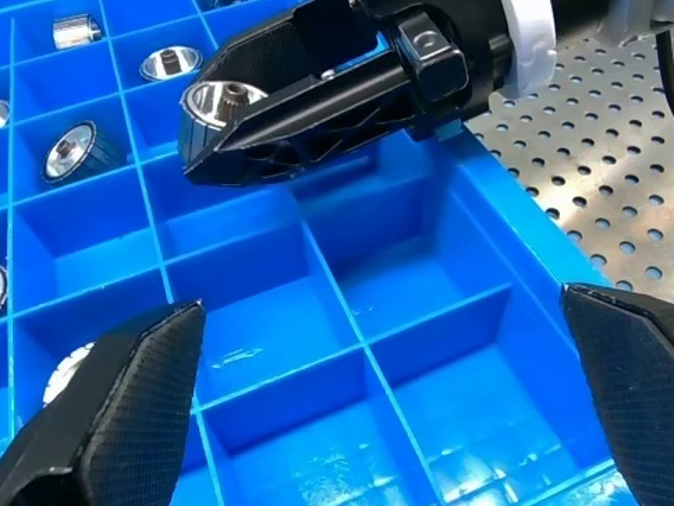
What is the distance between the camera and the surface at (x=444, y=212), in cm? approximately 20.6cm
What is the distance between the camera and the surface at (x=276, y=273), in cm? approximately 21.4cm
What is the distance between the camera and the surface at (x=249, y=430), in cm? approximately 18.1cm
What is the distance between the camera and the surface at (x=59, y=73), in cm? approximately 25.2cm
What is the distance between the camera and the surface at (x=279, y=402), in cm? approximately 17.5cm
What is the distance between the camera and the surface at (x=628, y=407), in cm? approximately 8.4cm
